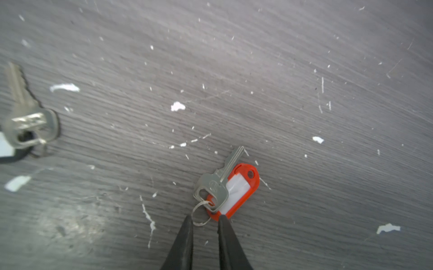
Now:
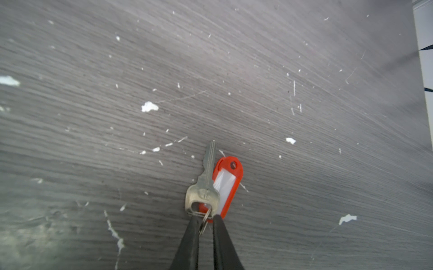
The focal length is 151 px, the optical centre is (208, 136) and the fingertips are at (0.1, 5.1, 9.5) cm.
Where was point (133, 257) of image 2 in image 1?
[162, 239]
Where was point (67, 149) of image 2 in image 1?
[112, 142]
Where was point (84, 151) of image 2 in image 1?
[124, 144]
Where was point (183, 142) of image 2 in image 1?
[207, 139]
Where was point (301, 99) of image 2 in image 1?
[331, 96]
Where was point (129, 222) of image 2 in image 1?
[160, 208]
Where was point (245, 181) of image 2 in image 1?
[268, 178]
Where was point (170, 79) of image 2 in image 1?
[196, 81]
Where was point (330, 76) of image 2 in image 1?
[366, 70]
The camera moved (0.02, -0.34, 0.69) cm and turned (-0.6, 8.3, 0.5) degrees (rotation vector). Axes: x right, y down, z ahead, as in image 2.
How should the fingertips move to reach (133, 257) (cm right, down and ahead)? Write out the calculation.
In image 1: (162, 239)
Lens distortion: small
Without the rotation = (162, 239) rotated by (0.6, -8.3, -0.5) degrees = (138, 243)
Parallax in y = 243 - 257 = -14 px
Pixels from centre = 243 - 136 = 107 px
Depth = (focal length × move down - pixels from centre × move ahead) / parallax = (151 × (-0.34) - 107 × 0.69) / (-14) = (-51.34 - 73.83) / (-14) = -125.17 / (-14) = 8.9 cm
Right of the camera ≈ -4.5 cm
Down from the camera ≈ 6.7 cm
From the fingertips = (right, down, depth) - fingertips = (-4.5, 6.7, 8.9) - (0.1, 5.1, 9.5) = (-4.6, 1.6, -0.6) cm
Would closing now pinch that exact spot? maybe
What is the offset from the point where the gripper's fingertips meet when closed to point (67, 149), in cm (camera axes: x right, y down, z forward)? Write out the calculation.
In image 1: (112, 142)
Lens distortion: small
Without the rotation = (112, 142) rotated by (0.6, -8.3, -0.5) degrees = (78, 142)
Parallax in x = 78 - 67 = 11 px
Pixels from centre = 78 - 208 = -130 px
Depth = (focal length × move right - pixels from centre × move ahead) / parallax = (151 × 0.02 - (-130) × 0.69) / 11 = (3.02 - (-89.7)) / 11 = 92.72 / 11 = 8.4 cm
Right of the camera = (x - centre x) × depth / focal length = (67 - 208) × 8.4 / 151 = -7.8 cm
Down from the camera = (y - centre y) × depth / focal length = (149 - 136) × 8.4 / 151 = 0.7 cm
From the fingertips = (right, down, depth) - fingertips = (-7.8, 0.7, 8.4) - (0.1, 5.1, 9.5) = (-7.9, -4.4, -1.1) cm
Would closing now pinch that exact spot? no
